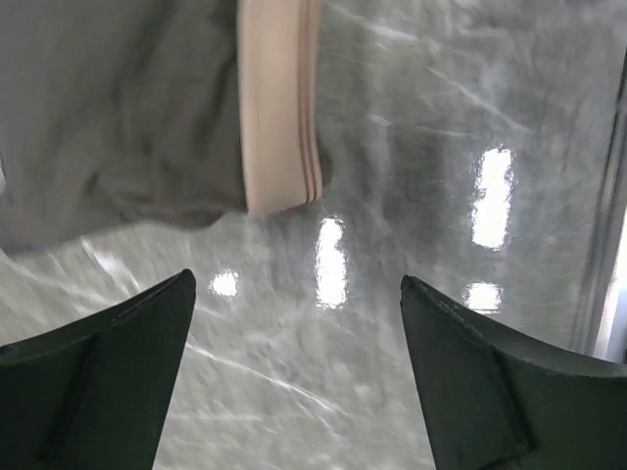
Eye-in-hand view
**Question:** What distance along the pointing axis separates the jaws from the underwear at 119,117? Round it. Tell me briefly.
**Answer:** About 8 cm.

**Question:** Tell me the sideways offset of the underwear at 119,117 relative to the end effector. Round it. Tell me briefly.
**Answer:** Just about 9 cm left.

